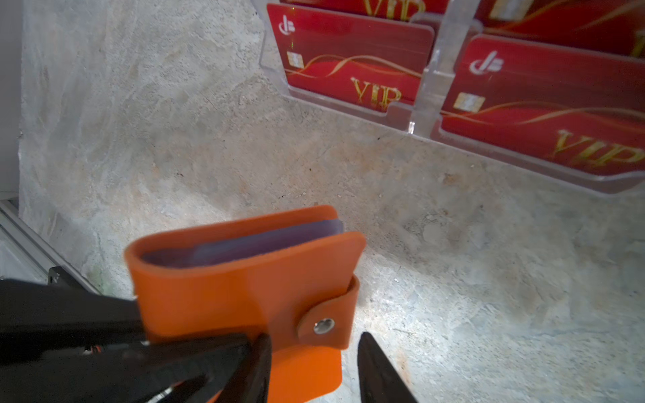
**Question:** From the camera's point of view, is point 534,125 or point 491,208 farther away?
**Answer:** point 491,208

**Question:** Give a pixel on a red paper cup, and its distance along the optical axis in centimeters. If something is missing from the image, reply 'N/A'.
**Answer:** N/A

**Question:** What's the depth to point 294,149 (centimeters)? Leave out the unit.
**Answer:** 17.4

